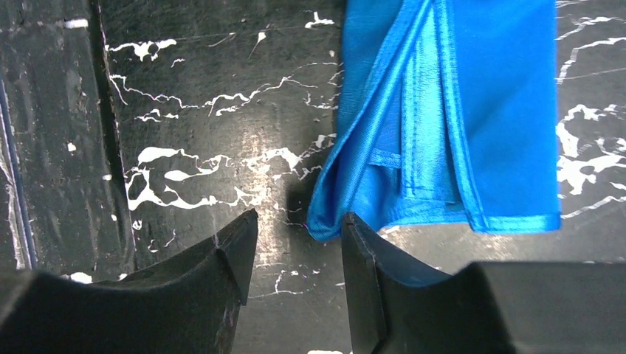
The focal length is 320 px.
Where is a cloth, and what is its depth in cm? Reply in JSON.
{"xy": [442, 158], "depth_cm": 18.2}
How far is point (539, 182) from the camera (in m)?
0.168
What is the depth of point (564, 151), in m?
0.186
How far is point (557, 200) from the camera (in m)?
0.167
